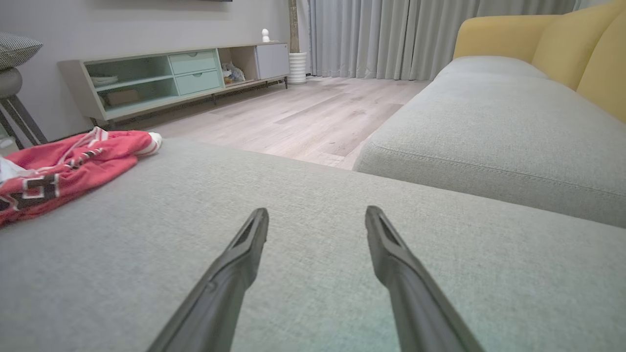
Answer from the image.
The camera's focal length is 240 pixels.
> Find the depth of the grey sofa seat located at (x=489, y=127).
483 millimetres
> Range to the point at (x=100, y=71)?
1656 millimetres
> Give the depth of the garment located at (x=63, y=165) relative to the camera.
276 millimetres
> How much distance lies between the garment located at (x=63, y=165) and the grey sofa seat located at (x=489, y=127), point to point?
696 millimetres
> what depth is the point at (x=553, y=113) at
558 millimetres
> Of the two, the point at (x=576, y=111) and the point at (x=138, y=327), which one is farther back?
the point at (x=576, y=111)
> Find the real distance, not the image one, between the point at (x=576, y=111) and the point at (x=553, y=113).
104 millimetres
